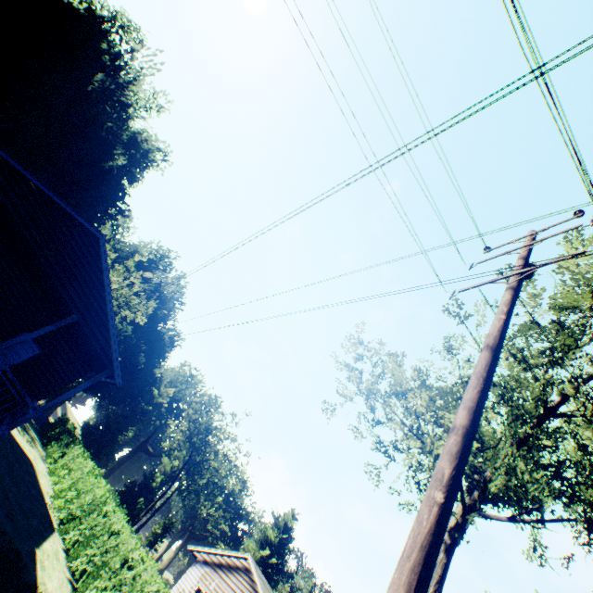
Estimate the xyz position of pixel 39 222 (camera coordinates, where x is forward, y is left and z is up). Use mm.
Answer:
(11266, 9769, 2799)

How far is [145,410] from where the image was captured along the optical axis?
75.6 meters

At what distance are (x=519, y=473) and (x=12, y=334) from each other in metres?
20.8

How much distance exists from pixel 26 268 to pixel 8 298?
1.64 m

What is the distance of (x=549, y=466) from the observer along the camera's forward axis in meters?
14.4

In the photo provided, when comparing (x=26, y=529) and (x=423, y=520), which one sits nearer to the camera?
(x=423, y=520)

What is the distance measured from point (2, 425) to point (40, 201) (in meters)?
8.08

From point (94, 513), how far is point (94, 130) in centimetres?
4243

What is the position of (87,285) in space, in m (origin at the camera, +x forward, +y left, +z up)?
(11.93, 8.41, 0.43)

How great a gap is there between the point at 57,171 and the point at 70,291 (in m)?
39.3

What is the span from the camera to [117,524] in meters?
13.1

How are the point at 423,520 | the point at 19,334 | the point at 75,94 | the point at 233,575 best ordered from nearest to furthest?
the point at 423,520
the point at 19,334
the point at 233,575
the point at 75,94

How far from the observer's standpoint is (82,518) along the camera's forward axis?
49.5ft

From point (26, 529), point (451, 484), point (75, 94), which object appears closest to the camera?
point (451, 484)

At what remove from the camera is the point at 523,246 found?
264 inches

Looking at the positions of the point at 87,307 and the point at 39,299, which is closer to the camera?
the point at 87,307

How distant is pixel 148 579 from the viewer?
971 centimetres

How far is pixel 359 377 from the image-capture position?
69.7 ft

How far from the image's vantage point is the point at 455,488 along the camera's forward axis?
2.50 m

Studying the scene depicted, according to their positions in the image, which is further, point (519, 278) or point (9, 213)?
point (9, 213)

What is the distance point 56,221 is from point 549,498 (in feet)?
61.8

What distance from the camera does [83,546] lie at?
12602mm

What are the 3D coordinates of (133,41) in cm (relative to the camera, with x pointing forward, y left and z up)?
(4506, 2471, 3880)
